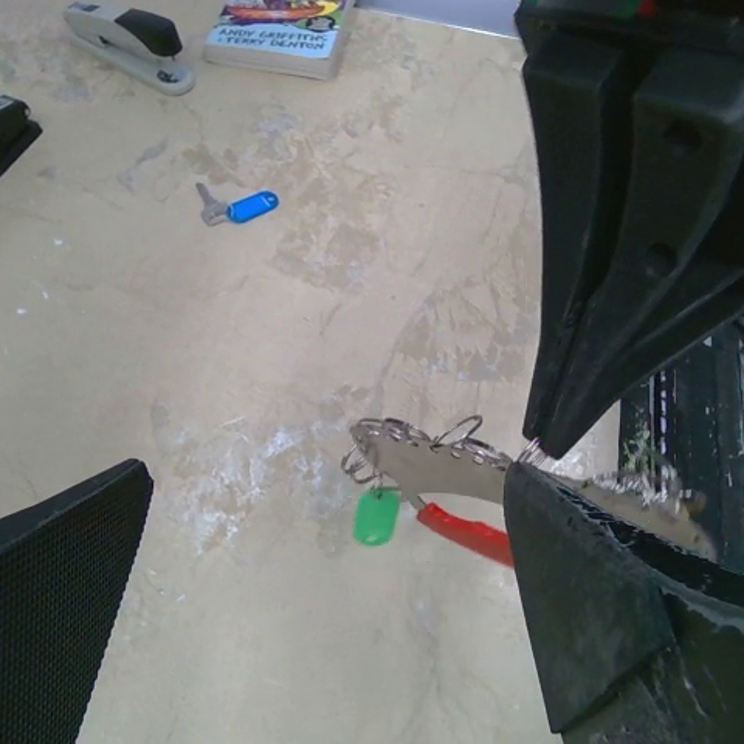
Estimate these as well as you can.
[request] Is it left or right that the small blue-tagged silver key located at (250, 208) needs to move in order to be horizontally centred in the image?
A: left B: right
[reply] B
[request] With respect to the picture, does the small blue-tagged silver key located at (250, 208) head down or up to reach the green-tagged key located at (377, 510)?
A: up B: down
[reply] B
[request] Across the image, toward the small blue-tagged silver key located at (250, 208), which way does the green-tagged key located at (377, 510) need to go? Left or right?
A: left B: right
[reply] A
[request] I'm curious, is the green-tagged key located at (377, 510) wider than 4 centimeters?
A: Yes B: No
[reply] B
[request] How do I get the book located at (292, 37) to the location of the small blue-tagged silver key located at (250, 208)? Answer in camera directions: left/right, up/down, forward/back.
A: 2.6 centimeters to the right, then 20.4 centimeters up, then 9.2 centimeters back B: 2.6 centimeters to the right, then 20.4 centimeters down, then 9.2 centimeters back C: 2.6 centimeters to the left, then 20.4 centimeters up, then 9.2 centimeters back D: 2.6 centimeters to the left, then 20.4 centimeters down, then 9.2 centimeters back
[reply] D
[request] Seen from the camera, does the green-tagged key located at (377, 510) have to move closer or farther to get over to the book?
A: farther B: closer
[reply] A
